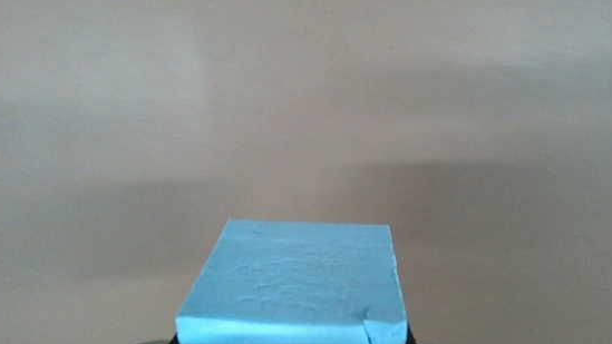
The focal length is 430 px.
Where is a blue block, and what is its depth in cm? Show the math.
Position in the image: (291, 321)
Edges: (176, 327), (406, 327)
Size in the image = 406 - 176 = 230 px
Actual size ~ 6.1 cm
Depth = focal length * actual size / size in the image = 430 * 6.1 / 230 = 11.4 cm
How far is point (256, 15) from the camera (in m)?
0.299
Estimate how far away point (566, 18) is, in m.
0.303
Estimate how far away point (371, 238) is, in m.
0.152
